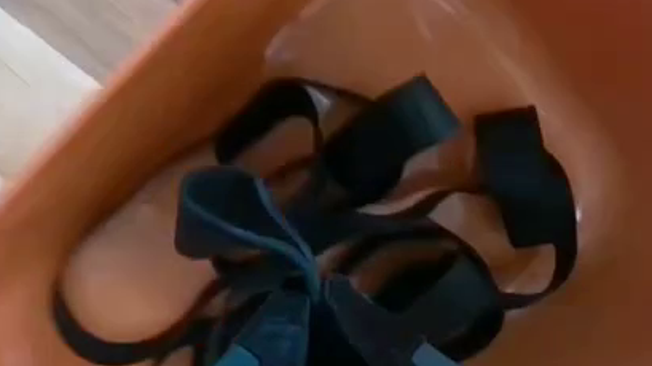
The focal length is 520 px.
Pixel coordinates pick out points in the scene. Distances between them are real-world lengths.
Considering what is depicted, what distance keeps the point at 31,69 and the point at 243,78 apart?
0.252 feet

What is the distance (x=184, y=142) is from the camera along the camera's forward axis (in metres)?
0.19

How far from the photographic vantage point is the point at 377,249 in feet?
0.66

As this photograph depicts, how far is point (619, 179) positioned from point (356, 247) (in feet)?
0.34

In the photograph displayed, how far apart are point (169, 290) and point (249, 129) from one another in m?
0.07

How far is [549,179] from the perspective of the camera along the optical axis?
0.654ft

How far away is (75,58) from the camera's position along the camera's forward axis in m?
0.18

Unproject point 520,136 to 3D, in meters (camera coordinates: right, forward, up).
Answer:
(0.070, 0.198, 0.017)

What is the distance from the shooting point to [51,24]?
17.6cm

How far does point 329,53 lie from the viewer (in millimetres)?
191

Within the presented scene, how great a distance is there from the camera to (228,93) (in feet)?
0.60

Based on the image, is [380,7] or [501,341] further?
[501,341]

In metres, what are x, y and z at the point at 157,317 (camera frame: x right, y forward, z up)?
(-0.068, 0.201, -0.054)

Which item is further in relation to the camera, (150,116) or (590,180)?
(590,180)

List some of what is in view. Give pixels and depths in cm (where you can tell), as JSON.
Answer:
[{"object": "black rubber band", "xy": [235, 218]}, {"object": "orange basket", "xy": [643, 113], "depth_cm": 18.7}]

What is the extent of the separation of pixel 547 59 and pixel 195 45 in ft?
0.43

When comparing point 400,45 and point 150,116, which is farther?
point 400,45

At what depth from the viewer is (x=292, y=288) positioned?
3.74 inches
